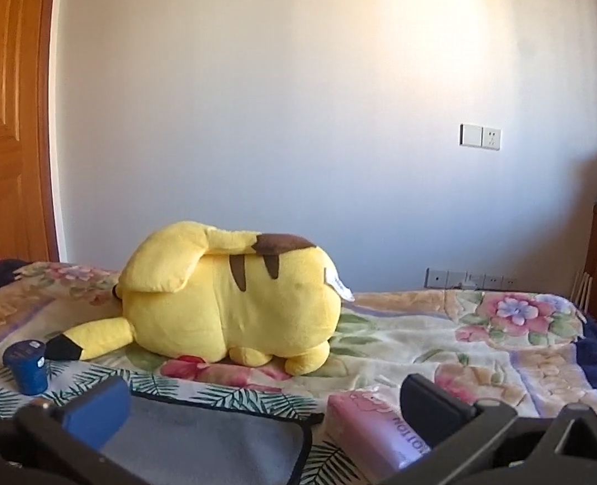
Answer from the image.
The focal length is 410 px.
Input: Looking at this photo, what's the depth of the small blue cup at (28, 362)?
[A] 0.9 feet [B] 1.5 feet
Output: [B]
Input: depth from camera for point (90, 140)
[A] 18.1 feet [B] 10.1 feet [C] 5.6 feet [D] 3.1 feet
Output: [C]
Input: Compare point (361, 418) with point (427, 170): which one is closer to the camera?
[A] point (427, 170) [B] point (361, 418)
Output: [B]
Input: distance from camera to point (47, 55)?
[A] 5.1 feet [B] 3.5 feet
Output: [A]
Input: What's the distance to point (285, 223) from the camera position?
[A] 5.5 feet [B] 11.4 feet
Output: [A]
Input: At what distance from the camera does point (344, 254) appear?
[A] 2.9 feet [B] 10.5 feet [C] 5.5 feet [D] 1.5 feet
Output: [C]
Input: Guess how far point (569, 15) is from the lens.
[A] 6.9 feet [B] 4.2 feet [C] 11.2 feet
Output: [B]
